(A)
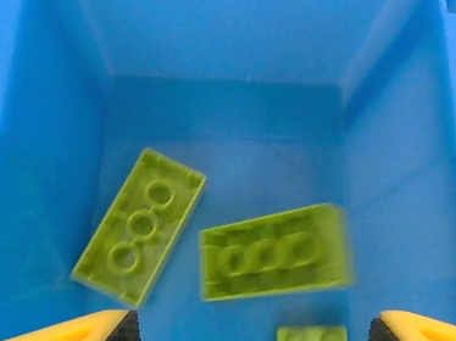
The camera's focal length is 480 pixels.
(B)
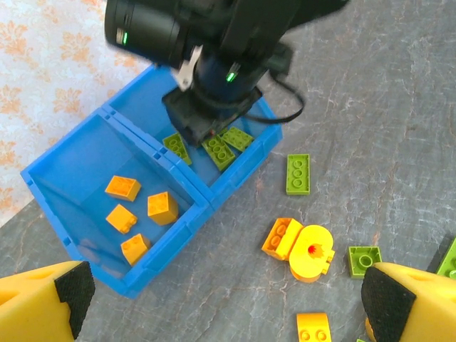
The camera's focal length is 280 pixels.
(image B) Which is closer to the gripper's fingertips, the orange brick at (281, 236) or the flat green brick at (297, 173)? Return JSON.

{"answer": "orange brick"}

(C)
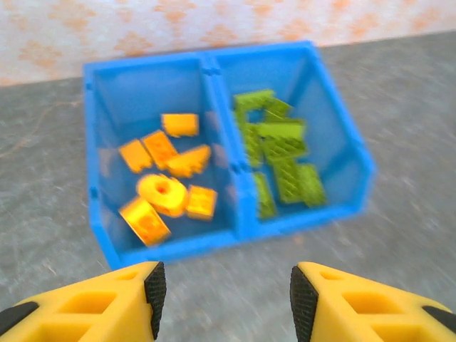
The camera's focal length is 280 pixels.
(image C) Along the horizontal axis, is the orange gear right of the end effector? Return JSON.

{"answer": false}

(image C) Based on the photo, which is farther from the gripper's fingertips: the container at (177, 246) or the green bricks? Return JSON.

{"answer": "green bricks"}

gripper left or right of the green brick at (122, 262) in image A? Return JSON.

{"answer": "right"}

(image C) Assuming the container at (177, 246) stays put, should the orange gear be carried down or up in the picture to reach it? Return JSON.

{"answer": "down"}

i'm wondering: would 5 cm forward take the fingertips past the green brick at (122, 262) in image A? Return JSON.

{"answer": false}

